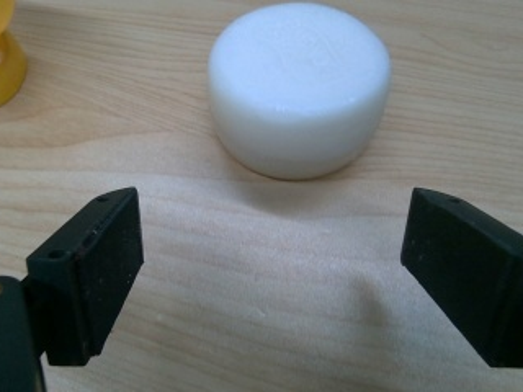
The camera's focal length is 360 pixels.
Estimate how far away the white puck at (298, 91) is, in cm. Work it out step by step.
Actual size ≈ 5.9 cm
Edge pixels: (210, 91), (388, 91)
Size in the image = 388 − 210 = 178 px
Depth = focal length × actual size ÷ size in the image = 360 × 5.9 ÷ 178 = 11.9 cm
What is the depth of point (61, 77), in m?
0.174
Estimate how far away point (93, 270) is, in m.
0.068
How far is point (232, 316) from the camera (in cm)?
11.4
